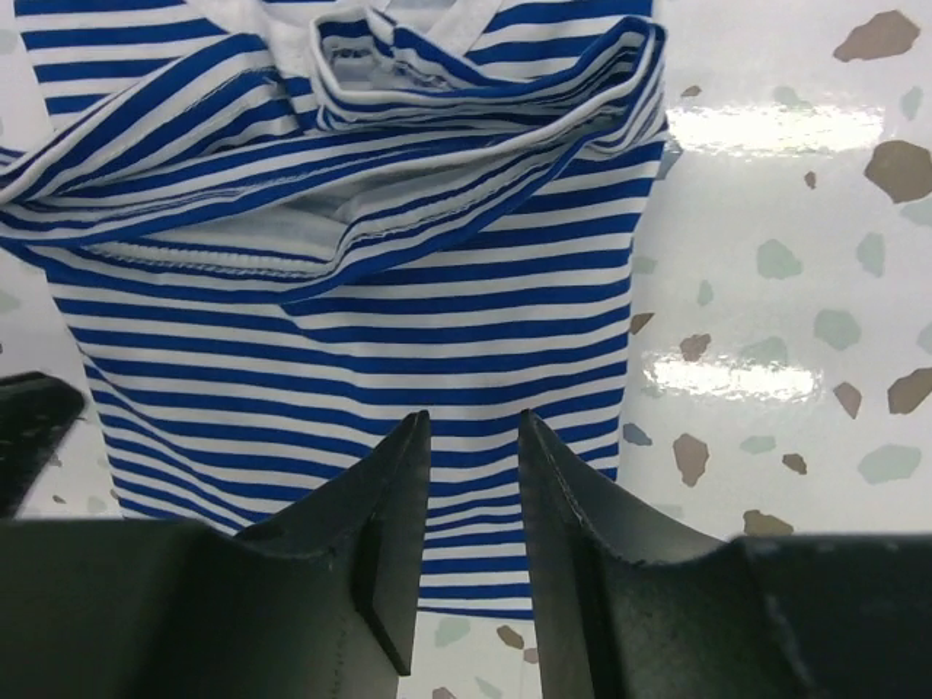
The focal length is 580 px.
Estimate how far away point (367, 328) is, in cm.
19.0
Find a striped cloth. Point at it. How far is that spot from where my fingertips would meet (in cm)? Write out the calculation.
Where the fingertips would meet: pixel (472, 427), depth ≈ 14.9 cm
Striped cloth: pixel (312, 222), depth ≈ 17.6 cm
Forward = object depth - fingertip depth = 17.6 - 14.9 = 2.7 cm
Right of the fingertips ≈ -4.9 cm
Down from the fingertips ≈ -6.0 cm
Straight-line distance = √(forward² + right² + down²) = √(2.7² + (-4.9)² + (-6.0)²) = 8.2 cm
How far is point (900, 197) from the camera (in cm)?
17.1
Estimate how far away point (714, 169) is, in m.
0.176
